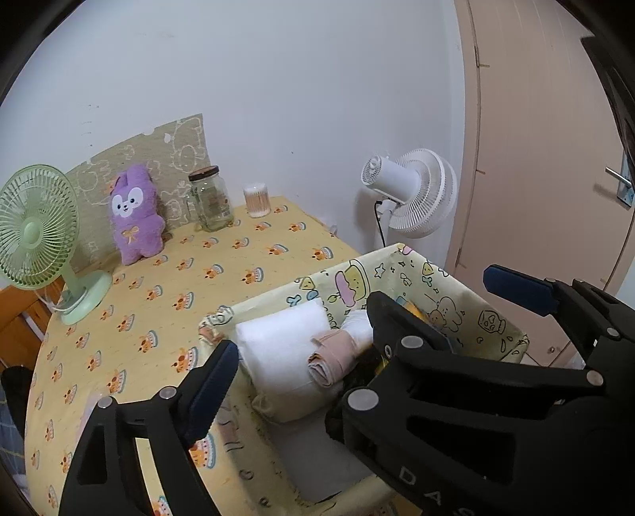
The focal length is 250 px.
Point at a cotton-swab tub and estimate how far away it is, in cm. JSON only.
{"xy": [257, 201], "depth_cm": 52.6}
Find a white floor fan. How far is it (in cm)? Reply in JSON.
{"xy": [413, 195], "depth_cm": 63.5}
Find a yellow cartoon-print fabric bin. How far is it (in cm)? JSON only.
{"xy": [468, 302], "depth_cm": 16.3}
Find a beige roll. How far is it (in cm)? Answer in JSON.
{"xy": [333, 353], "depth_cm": 16.0}
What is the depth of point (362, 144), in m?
0.692
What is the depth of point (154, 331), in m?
0.284
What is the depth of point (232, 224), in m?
0.531
